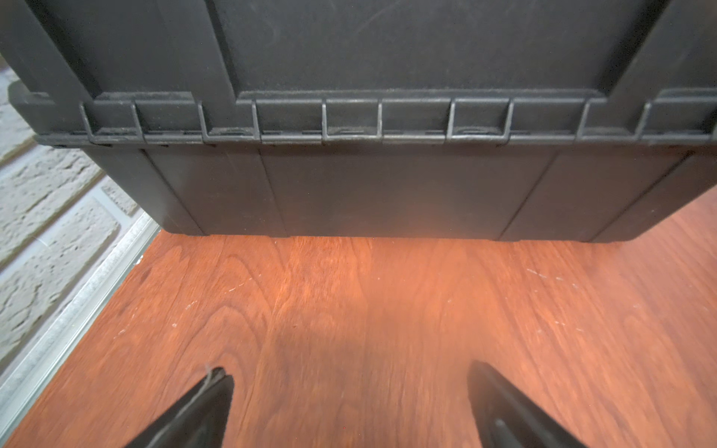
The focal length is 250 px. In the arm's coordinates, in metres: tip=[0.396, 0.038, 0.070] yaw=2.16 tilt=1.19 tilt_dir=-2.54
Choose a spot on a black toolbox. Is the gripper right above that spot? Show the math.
Black toolbox: at (350, 185)
Where the gripper would land: (358, 399)
Offset right in the image ≈ -0.002 m
Offset up in the image ≈ 0.098 m
Image right, in the arm's axes = (cos(yaw), sin(yaw)) = (cos(2.16), sin(2.16)) = (-0.556, 0.831)
Image up, in the arm's axes = (-sin(yaw), cos(yaw)) = (-0.831, -0.556)
Move = offset right * image right + offset up * image up = -0.002 * (-0.556, 0.831) + 0.098 * (-0.831, -0.556) = (-0.080, -0.056) m
New position = tip + move = (0.396, 0.038) + (-0.080, -0.056) = (0.316, -0.018) m
Length of the move = sqrt((-0.080)^2 + (-0.056)^2) = 0.098 m
Lined up (within 0.02 m)? 0.098 >= 0.02, so no
